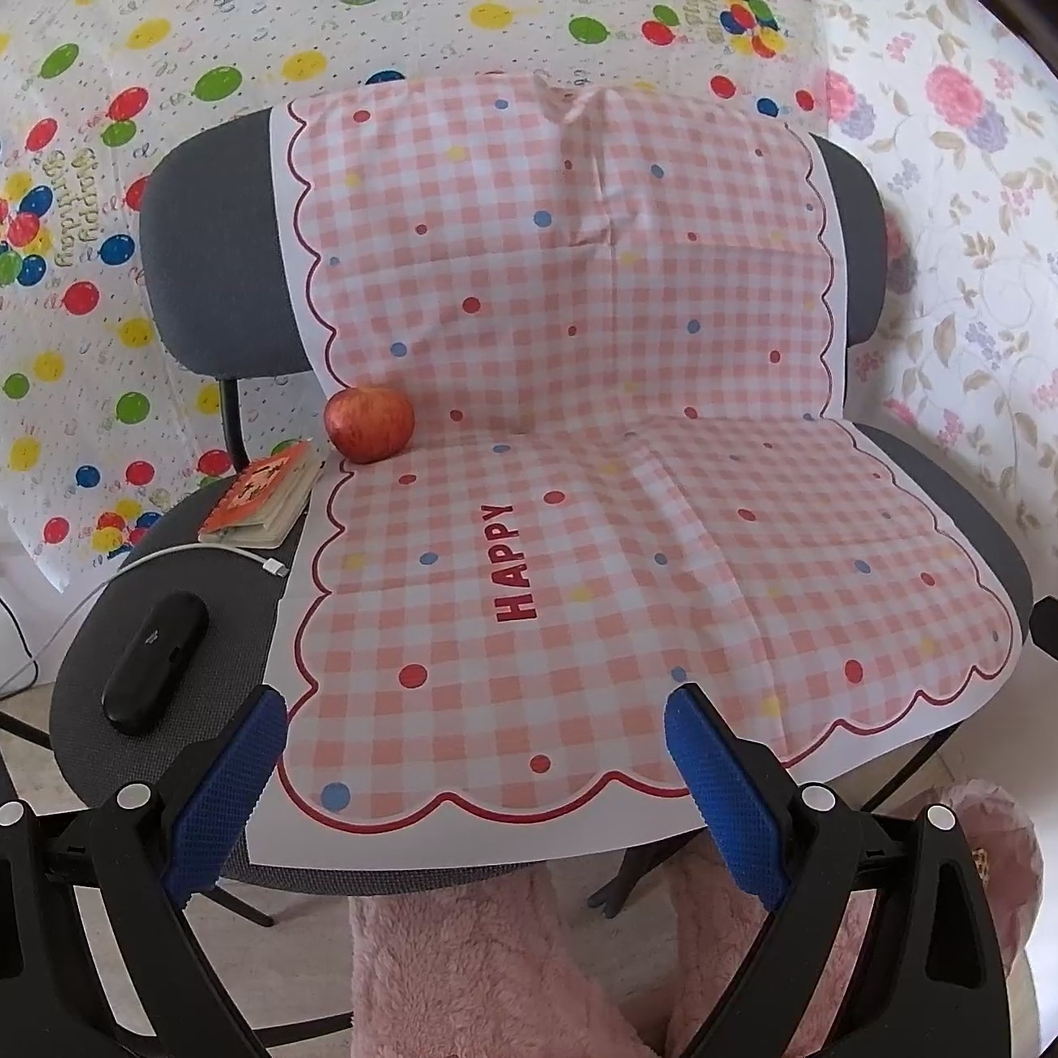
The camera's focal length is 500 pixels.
Question: Seen from the camera, does the pink checked cloth @ (591, 489) have to move closer or farther to get over to the black case @ (155, 662)?
Answer: closer

Question: Image-space vertical direction needed to move the black case @ (155, 662) onto the small book @ (263, 495): up or down?
Answer: up

Question: Judging by the photo, is the pink checked cloth @ (591, 489) more to the left or more to the right than the chair @ (208, 245)?
Answer: right

Question: If someone slid the apple @ (369, 424) over to the chair @ (208, 245), would it travel up or down in the frame?
Answer: up

